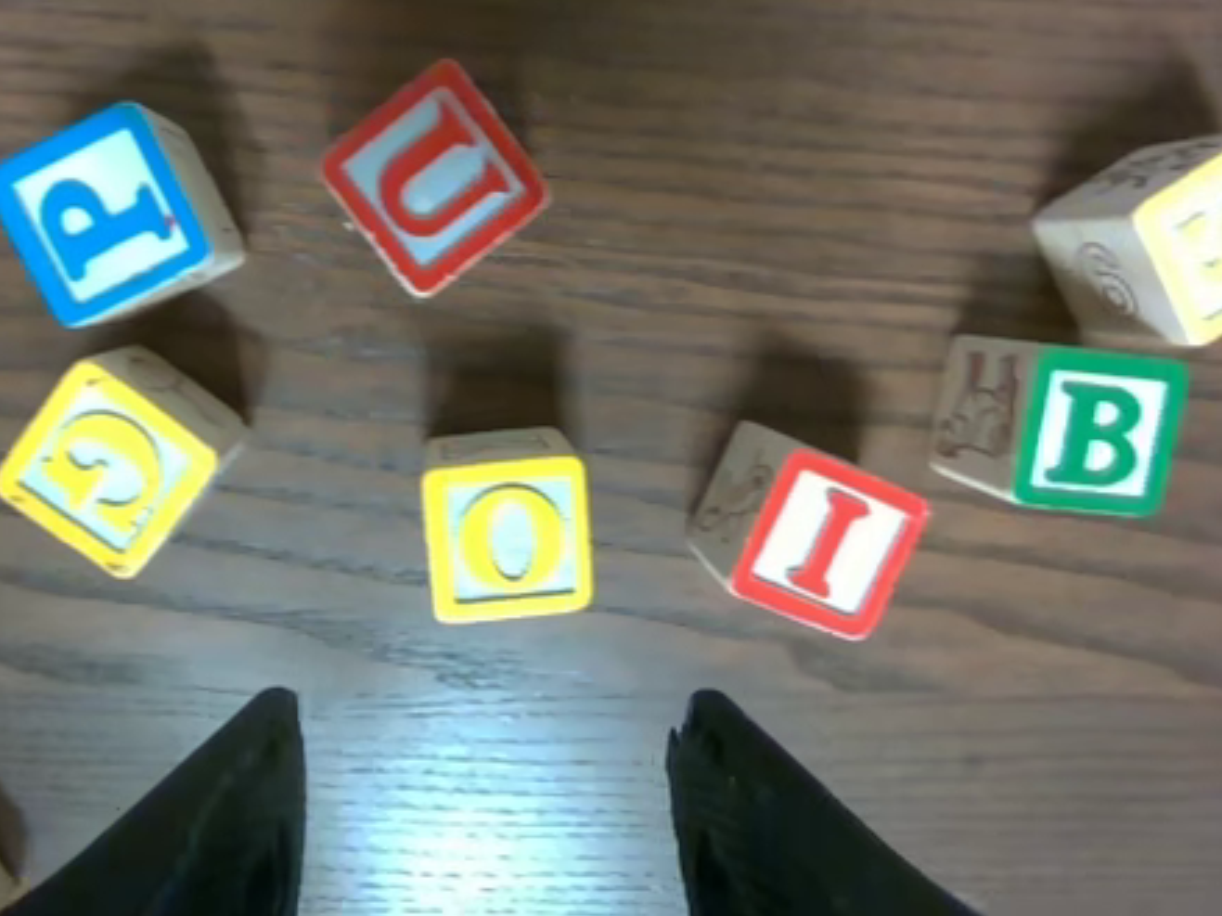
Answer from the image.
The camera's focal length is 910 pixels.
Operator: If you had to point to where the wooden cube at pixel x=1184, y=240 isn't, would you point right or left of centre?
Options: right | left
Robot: left
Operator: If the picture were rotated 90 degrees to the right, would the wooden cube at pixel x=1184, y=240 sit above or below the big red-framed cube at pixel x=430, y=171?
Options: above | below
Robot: below
